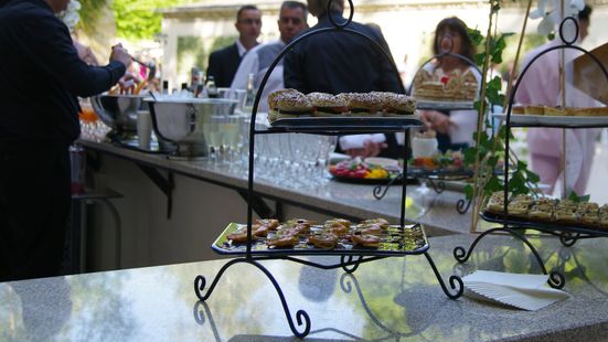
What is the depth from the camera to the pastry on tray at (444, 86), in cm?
310.7
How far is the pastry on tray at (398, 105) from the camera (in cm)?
156.6
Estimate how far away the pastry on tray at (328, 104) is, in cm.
155.1
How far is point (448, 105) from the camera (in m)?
2.877
